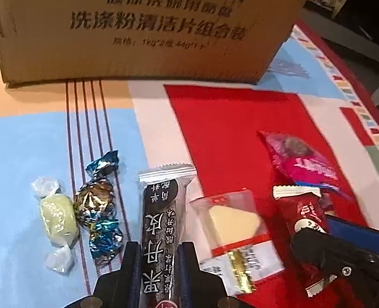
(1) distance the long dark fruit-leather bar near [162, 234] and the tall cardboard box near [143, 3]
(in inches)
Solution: approximately 5.6 inches
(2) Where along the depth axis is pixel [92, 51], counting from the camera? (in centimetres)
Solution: approximately 18.5 centimetres
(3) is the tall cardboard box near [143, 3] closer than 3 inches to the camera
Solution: no
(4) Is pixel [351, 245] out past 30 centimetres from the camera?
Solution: no
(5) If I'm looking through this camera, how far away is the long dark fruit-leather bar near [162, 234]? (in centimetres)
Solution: approximately 12.1 centimetres
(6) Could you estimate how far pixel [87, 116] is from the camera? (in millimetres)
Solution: approximately 188 millimetres
